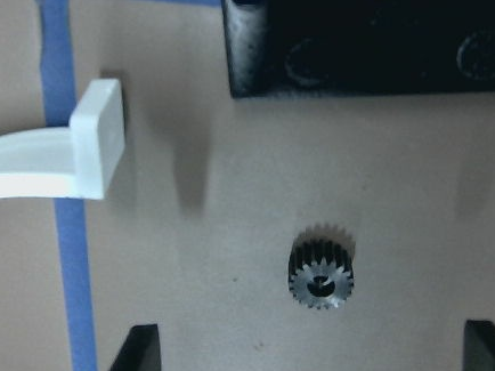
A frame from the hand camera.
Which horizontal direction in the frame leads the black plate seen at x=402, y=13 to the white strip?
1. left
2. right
1.
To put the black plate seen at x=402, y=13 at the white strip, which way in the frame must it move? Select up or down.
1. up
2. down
2.
